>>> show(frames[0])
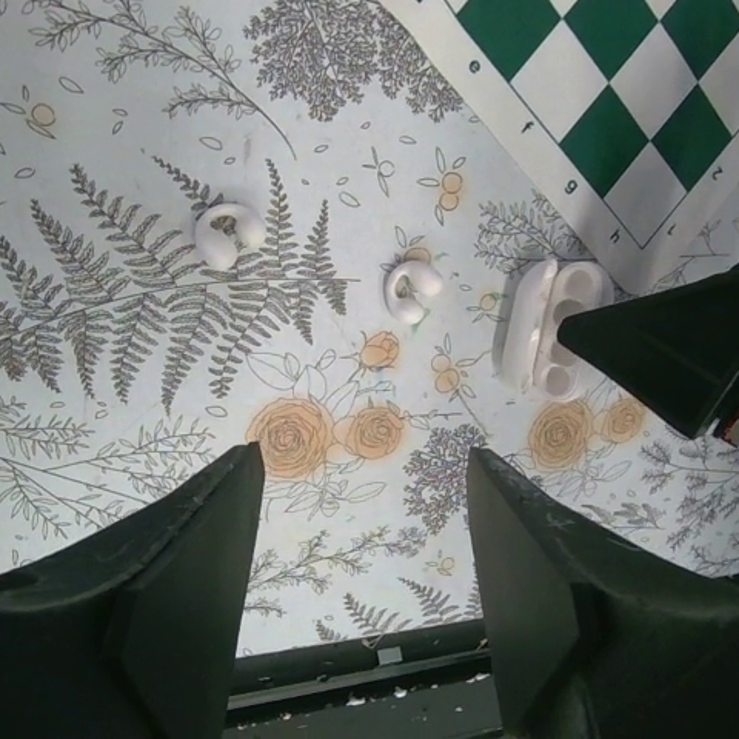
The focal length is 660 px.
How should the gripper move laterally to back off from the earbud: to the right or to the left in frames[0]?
right
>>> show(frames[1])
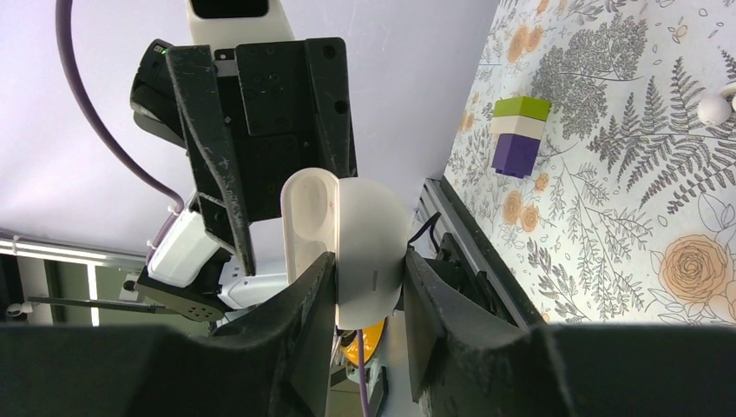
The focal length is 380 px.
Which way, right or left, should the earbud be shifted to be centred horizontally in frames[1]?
left
